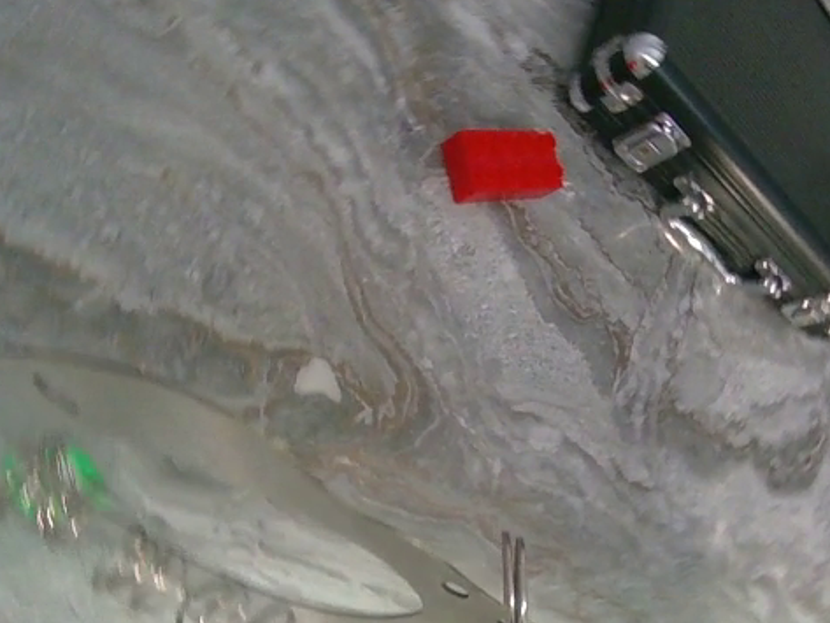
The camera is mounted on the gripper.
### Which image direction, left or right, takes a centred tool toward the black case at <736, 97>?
Right

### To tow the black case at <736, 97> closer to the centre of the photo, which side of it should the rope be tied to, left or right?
Left

